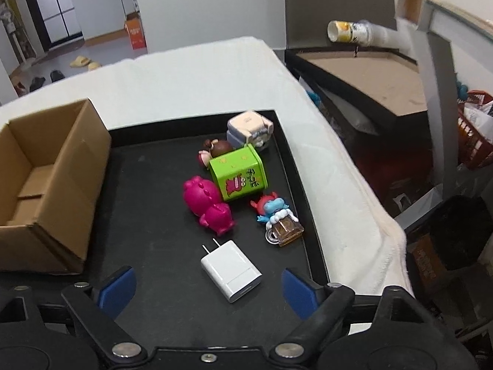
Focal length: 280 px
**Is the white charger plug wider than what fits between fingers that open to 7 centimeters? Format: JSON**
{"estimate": false}

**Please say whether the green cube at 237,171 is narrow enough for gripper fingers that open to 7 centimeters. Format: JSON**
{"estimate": true}

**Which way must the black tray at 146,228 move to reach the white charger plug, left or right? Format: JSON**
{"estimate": "right"}

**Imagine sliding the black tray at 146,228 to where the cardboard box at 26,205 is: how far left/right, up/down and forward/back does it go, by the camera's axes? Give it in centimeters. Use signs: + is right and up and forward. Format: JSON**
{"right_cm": -19.1, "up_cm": 2.5, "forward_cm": 3.1}

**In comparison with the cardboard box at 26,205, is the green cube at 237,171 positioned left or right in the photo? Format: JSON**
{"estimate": "right"}

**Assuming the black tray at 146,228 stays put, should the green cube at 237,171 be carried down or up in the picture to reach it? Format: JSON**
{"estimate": "down"}

